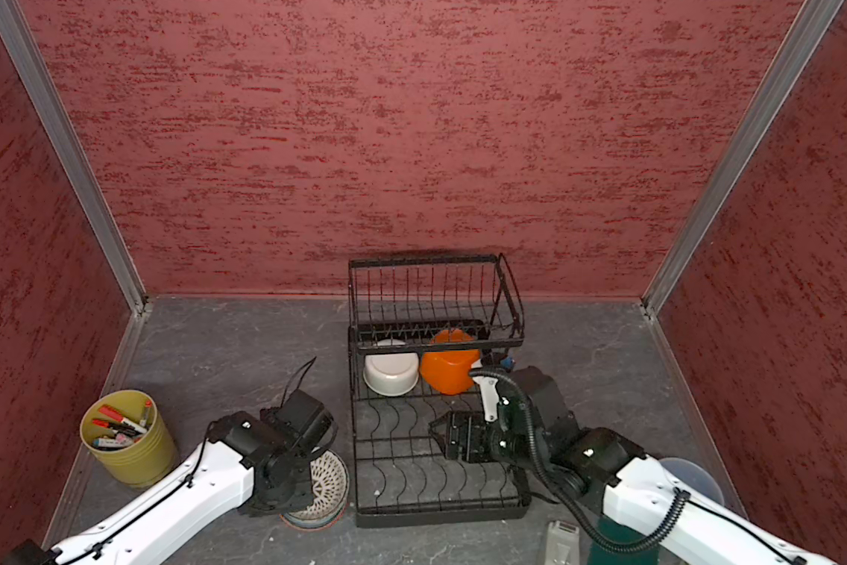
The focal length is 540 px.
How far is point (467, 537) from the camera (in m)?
0.893
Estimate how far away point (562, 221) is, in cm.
111.0
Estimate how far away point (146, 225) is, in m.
1.122
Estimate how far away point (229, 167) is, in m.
1.011
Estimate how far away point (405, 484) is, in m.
0.934
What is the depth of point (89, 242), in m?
1.083
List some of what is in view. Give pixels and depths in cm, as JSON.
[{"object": "yellow-green pen cup", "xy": [124, 430], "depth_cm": 90.4}]
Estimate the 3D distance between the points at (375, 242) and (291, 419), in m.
0.595
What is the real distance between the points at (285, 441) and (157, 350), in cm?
67.6
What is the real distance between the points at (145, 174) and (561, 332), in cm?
91.5
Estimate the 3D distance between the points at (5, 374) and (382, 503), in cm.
62.9
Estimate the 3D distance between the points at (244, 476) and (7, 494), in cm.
53.7
